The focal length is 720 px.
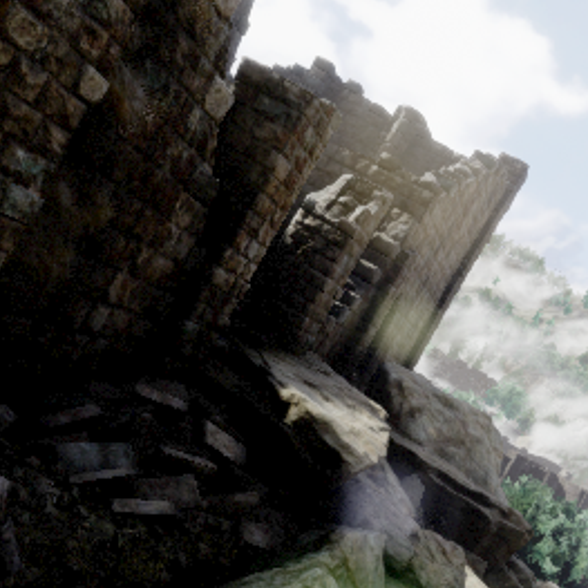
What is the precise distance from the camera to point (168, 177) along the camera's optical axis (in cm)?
1009

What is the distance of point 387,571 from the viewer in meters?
12.4

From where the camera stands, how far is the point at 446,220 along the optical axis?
79.4ft

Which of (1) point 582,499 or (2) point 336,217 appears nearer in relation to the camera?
(2) point 336,217

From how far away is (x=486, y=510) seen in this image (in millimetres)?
18972

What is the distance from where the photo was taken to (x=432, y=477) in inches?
746

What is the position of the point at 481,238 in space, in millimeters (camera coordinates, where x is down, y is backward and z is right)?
(-2214, -29823, 8030)

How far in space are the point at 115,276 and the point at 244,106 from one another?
12.1 ft

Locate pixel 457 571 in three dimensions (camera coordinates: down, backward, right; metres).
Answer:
(5.42, -13.01, 3.21)

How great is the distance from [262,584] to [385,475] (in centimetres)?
850

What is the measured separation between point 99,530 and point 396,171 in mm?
16294

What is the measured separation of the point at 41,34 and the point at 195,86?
289cm

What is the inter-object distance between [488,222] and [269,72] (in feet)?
65.1

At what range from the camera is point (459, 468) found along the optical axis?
71.2 feet

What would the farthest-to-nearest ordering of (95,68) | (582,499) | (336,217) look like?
(582,499) > (336,217) > (95,68)

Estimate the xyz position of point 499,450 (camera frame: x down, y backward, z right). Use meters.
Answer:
(5.69, -24.56, 7.52)

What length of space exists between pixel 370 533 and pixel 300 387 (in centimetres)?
330

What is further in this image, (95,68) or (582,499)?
(582,499)

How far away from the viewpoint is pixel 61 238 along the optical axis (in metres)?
8.88

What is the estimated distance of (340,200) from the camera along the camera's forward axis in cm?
1722

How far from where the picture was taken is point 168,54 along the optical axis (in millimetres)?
8946

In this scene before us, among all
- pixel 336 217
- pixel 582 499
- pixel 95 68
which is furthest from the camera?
pixel 582 499
